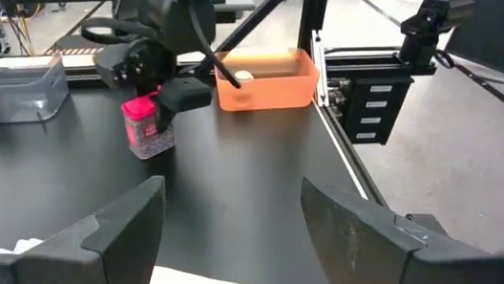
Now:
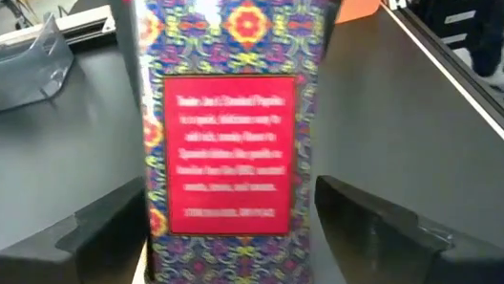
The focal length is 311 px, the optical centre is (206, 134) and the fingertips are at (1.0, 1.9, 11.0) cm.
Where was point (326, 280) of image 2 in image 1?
[229, 272]
